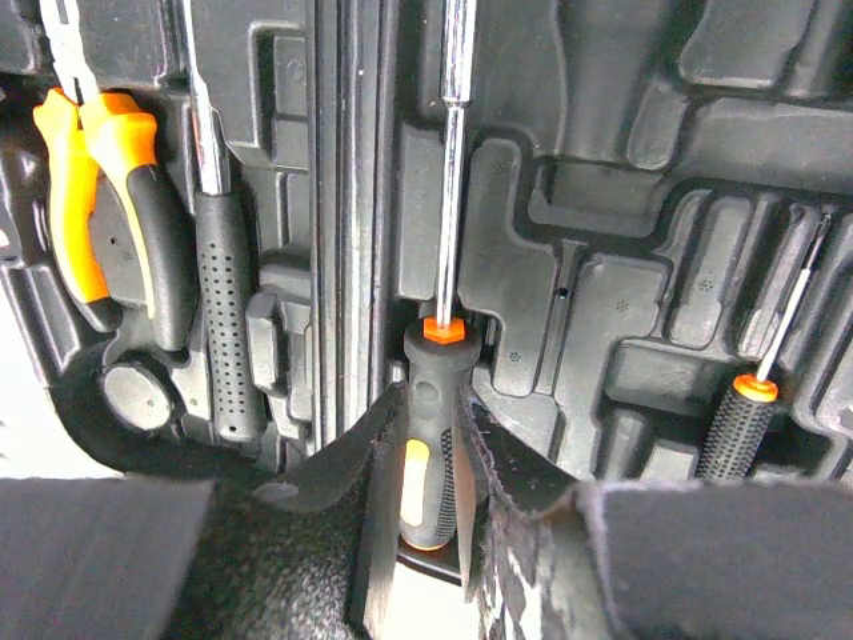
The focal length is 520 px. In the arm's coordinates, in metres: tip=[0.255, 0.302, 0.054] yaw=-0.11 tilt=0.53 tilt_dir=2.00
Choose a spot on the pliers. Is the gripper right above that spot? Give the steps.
Pliers: pixel (93, 130)
Spot straight below the gripper: (443, 366)
Gap right in the image ≈ -0.121 m
Gap up in the image ≈ 0.068 m
Image right, in the arm's axes = (cos(yaw), sin(yaw)) = (cos(-0.11), sin(-0.11)) = (0.994, -0.110)
Image up, in the arm's axes = (-sin(yaw), cos(yaw)) = (0.110, 0.994)
Move = gap right * image right + gap up * image up = -0.121 * (0.994, -0.110) + 0.068 * (0.110, 0.994) = (-0.113, 0.081) m
New position = tip + move = (0.255, 0.302) + (-0.113, 0.081) = (0.142, 0.383) m
Length of the move = sqrt((-0.113)^2 + 0.081^2) = 0.139 m
Lined up (within 0.02 m)? 0.139 >= 0.02, so no
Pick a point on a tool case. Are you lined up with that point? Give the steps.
Tool case: pixel (661, 159)
Spot straight below the gripper: (443, 366)
Gap right in the image ≈ 0.054 m
Gap up in the image ≈ 0.062 m
Image right, in the arm's axes = (cos(yaw), sin(yaw)) = (cos(-0.11), sin(-0.11)) = (0.994, -0.110)
Image up, in the arm's axes = (-sin(yaw), cos(yaw)) = (0.110, 0.994)
Move = gap right * image right + gap up * image up = 0.054 * (0.994, -0.110) + 0.062 * (0.110, 0.994) = (0.060, 0.056) m
New position = tip + move = (0.255, 0.302) + (0.060, 0.056) = (0.315, 0.358) m
Length of the move = sqrt(0.060^2 + 0.056^2) = 0.082 m
Lined up (within 0.02 m)? 0.082 >= 0.02, so no
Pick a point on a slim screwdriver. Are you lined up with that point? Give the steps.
Slim screwdriver: pixel (744, 412)
Spot straight below the gripper: (443, 366)
Gap right in the image ≈ 0.087 m
Gap up in the image ≈ -0.006 m
Image right, in the arm's axes = (cos(yaw), sin(yaw)) = (cos(-0.11), sin(-0.11)) = (0.994, -0.110)
Image up, in the arm's axes = (-sin(yaw), cos(yaw)) = (0.110, 0.994)
Move = gap right * image right + gap up * image up = 0.087 * (0.994, -0.110) + (-0.006) * (0.110, 0.994) = (0.086, -0.016) m
New position = tip + move = (0.255, 0.302) + (0.086, -0.016) = (0.341, 0.286) m
Length of the move = sqrt(0.086^2 + (-0.016)^2) = 0.087 m
Lined up (within 0.02 m)? 0.087 >= 0.02, so no
